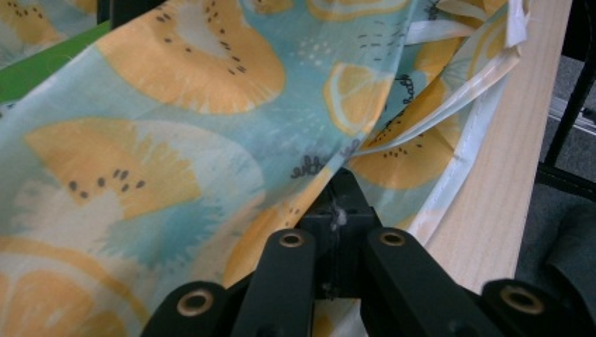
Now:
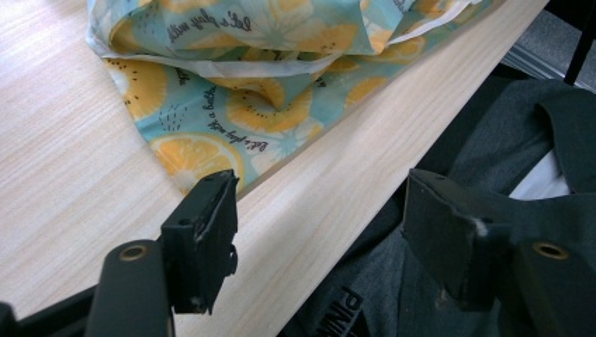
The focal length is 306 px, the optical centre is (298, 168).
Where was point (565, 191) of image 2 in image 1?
out of view
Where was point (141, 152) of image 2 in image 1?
out of view
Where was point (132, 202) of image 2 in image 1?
out of view
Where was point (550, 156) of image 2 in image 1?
out of view
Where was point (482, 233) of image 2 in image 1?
on the gripper
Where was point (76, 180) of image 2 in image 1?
out of view
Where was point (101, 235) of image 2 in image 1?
out of view
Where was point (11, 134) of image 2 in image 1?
out of view
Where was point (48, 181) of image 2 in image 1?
out of view
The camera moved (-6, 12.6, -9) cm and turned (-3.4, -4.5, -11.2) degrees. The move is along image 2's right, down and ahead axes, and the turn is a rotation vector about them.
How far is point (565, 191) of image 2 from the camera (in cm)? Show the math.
Match in image 1: out of view, so can't triangulate
Estimated depth: about 22.5 cm
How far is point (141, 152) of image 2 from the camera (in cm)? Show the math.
Match in image 1: out of view, so can't triangulate
Estimated depth: about 15.4 cm
